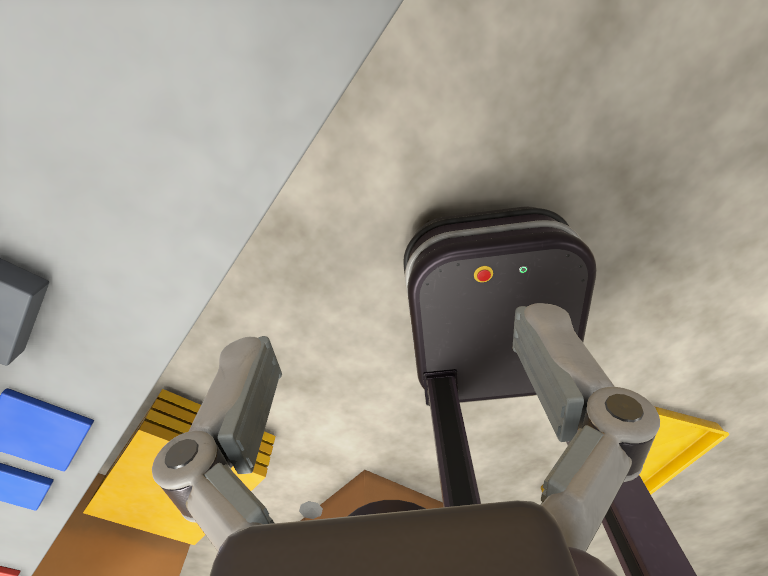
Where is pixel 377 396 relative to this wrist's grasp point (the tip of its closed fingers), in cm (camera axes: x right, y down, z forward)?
(-2.9, 42.8, 152.3)

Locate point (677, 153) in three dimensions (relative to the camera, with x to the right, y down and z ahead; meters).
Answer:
(0.810, -0.371, 1.109)

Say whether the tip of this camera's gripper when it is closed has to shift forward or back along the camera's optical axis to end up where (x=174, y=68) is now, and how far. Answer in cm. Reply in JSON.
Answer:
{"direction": "forward", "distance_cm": 11.5}

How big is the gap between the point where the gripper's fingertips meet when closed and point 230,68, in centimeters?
20.5

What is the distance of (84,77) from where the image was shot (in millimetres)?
236

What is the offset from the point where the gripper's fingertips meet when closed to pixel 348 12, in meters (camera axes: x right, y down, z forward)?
(-0.022, -0.166, 0.101)

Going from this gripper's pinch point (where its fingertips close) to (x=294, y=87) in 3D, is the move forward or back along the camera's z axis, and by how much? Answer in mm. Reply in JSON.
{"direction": "forward", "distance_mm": 121}

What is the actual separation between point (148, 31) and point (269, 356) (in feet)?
0.72

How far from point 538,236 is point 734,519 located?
8.143 feet

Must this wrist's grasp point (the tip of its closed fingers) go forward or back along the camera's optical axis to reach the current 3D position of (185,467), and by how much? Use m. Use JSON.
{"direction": "back", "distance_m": 0.037}

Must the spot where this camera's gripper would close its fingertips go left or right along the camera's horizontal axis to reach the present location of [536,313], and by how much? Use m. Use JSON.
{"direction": "right", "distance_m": 0.038}

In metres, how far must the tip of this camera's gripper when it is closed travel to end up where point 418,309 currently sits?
0.95

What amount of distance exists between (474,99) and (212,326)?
111.8 cm

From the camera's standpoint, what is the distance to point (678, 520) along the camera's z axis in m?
2.24

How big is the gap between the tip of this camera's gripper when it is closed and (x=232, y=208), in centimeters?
20.9

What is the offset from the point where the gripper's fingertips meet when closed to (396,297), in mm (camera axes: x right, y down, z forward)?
(40, 17, 1248)

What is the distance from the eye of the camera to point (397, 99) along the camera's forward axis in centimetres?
102.3

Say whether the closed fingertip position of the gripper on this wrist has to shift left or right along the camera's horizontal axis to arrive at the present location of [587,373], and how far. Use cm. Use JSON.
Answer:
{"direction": "right", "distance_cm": 4.3}

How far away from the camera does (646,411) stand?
0.261ft

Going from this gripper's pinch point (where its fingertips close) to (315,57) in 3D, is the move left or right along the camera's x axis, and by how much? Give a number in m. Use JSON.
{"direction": "left", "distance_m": 0.042}
